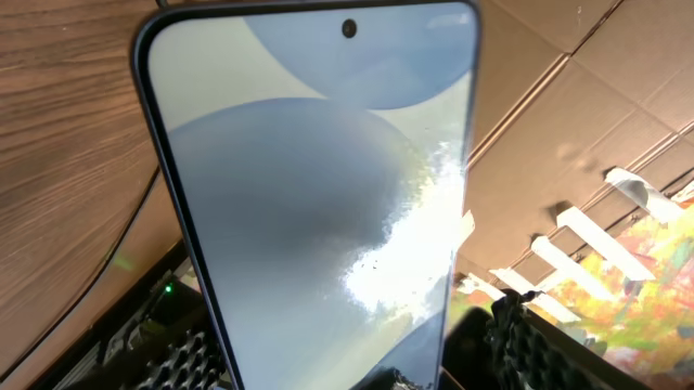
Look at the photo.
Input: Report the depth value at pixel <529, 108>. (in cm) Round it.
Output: 81
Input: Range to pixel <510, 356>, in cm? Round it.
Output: 8
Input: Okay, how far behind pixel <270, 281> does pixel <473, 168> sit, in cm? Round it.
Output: 83
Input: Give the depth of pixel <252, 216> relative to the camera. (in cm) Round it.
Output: 7
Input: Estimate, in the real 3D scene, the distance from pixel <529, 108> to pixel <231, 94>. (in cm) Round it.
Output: 89
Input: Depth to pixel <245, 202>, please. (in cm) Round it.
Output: 7
